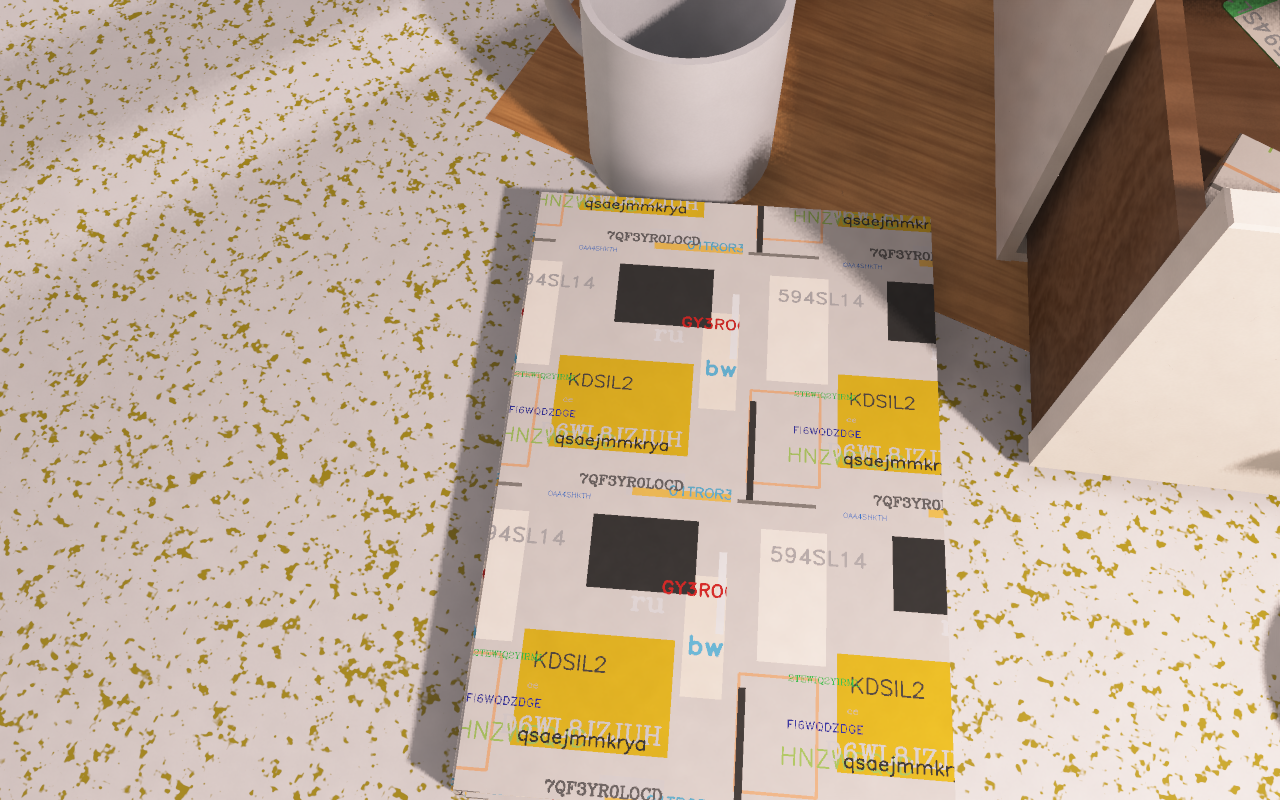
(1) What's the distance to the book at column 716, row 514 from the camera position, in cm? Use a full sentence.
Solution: The book at column 716, row 514 sits 36.9 cm from the camera.
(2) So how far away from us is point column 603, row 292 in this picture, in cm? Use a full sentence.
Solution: From the look of it, point column 603, row 292 is 40.8 cm from the camera.
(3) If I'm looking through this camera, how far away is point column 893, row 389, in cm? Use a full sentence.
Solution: Seen from the camera, point column 893, row 389 lies at a depth of 39.0 cm.
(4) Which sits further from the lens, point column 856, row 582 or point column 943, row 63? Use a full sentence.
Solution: Checking point column 943, row 63 against point column 856, row 582, the farther from the camera turns out to be point column 943, row 63.
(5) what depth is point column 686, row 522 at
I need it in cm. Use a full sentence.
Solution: The camera sees point column 686, row 522 at a depth of 36.8 cm.
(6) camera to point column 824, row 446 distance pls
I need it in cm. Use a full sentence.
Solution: In camera coordinates, point column 824, row 446 has a depth of 38.0 cm.
